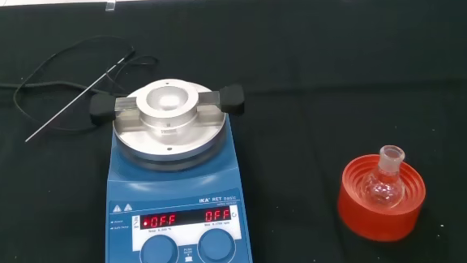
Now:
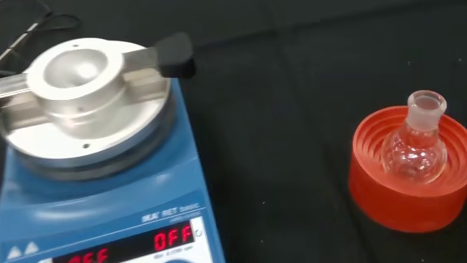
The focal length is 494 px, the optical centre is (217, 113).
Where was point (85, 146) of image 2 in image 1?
[168, 149]
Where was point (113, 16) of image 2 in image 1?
[182, 61]
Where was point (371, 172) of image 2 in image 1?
[352, 194]
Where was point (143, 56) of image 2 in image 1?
[210, 96]
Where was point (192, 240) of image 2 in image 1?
[229, 218]
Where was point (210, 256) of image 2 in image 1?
[240, 229]
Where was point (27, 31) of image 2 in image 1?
[117, 63]
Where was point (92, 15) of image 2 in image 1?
[165, 57]
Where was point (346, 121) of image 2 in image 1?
[343, 161]
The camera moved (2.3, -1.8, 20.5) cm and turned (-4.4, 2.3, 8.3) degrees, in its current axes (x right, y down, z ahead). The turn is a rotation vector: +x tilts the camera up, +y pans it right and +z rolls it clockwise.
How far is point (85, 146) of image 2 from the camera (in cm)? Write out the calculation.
Match in image 1: (168, 149)
Lens distortion: small
Without the rotation = (168, 149) rotated by (4.4, -2.3, -8.3) degrees = (151, 119)
Parallax in x = 151 - 85 = 66 px
Pixels from centre = 151 - 217 = -66 px
Depth = (focal length · move right - pixels from centre · move ahead) / parallax = (494 · 2.3 - (-66) · 20.5) / 66 = (1136.2 - (-1353)) / 66 = 2489.2 / 66 = 37.7 cm
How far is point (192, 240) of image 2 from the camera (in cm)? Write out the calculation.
Match in image 1: (229, 218)
Lens distortion: small
Without the rotation = (229, 218) rotated by (4.4, -2.3, -8.3) degrees = (221, 178)
Parallax in y = 178 - 240 = -62 px
Pixels from centre = 178 - 113 = 65 px
Depth = (focal length · move down - pixels from centre · move ahead) / parallax = (494 · (-1.8) - 65 · 20.5) / (-62) = (-889.2 - 1332.5) / (-62) = -2221.7 / (-62) = 35.8 cm
